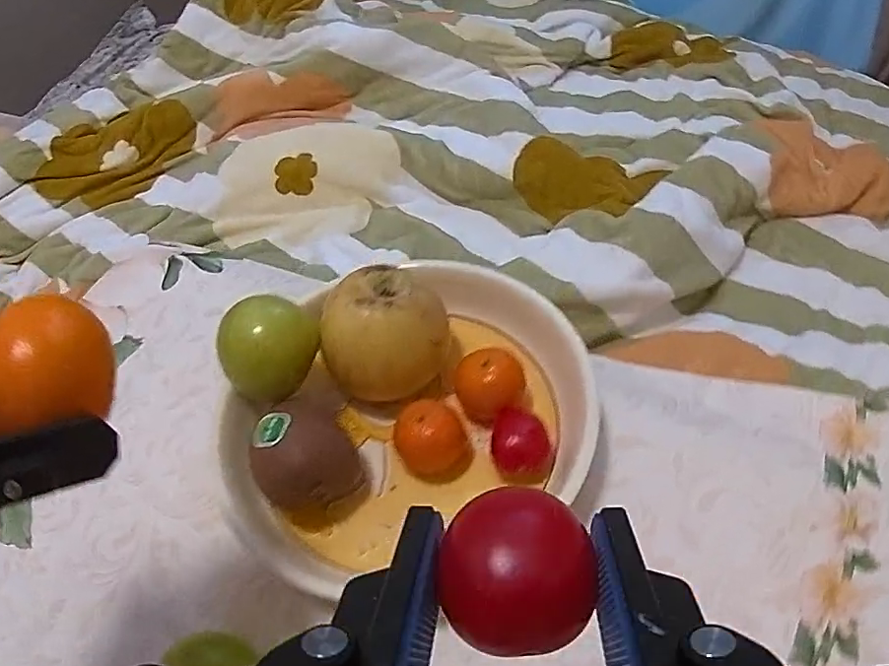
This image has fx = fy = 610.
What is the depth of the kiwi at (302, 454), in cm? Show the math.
True size ≈ 5.3 cm
Edge pixels: (283, 405), (324, 508)
Apparent size = sqrt((324 - 283)^2 + (508 - 405)^2) = 111 px
Distance from the camera = focal length * true size / apparent size = 610 * 5.3 / 111 = 29.1 cm
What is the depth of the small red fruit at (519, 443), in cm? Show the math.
True size ≈ 2.9 cm
Edge pixels: (491, 443), (551, 443)
Apparent size = 551 - 491 = 60 px
Distance from the camera = focal length * true size / apparent size = 610 * 2.9 / 60 = 29.5 cm
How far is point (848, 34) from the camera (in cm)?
108.4
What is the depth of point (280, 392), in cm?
29.3
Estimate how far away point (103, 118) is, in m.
0.867
